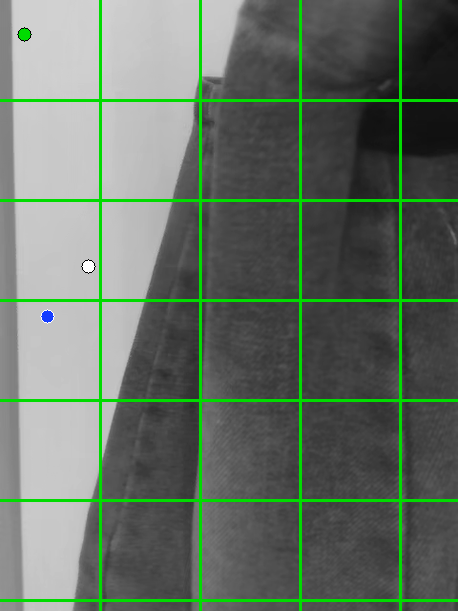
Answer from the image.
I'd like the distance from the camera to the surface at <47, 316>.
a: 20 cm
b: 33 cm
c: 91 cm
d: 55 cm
b
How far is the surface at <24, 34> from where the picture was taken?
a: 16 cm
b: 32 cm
b
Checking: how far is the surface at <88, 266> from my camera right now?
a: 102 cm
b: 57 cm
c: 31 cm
c
